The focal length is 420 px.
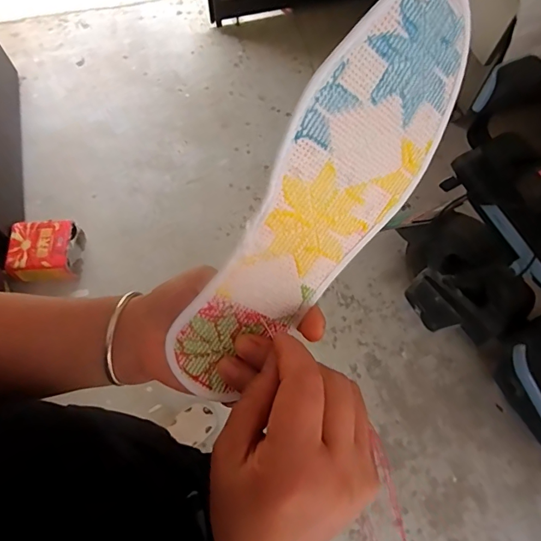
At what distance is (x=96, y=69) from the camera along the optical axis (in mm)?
1824

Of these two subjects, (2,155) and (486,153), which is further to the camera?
(2,155)

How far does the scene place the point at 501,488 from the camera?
1266 mm

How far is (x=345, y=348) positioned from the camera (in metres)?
1.421

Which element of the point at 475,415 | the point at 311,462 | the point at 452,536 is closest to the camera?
the point at 311,462

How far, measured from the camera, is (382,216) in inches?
9.32

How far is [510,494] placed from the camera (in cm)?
125.9

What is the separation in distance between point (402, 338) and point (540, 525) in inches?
25.31

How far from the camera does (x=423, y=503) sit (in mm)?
1262

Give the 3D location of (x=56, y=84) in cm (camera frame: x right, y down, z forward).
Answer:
(-89.1, -77.7, 176.6)

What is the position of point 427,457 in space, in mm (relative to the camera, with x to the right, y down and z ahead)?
(485, 578, 1312)

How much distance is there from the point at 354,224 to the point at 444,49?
0.312 ft

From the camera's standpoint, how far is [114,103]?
5.797 feet

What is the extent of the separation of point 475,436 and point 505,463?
108mm

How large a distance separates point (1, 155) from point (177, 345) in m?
1.488

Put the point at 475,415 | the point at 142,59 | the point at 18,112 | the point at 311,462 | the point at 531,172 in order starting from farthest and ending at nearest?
the point at 142,59 → the point at 18,112 → the point at 475,415 → the point at 531,172 → the point at 311,462

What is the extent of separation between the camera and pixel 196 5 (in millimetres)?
2018

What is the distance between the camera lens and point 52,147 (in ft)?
5.271

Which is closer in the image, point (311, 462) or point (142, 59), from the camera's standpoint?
point (311, 462)

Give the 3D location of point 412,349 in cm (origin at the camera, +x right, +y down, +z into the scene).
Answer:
(48.4, 26.8, 143.5)

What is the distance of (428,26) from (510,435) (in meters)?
1.456

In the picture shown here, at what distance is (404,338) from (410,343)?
2.5 centimetres

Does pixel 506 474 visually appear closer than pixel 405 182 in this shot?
No
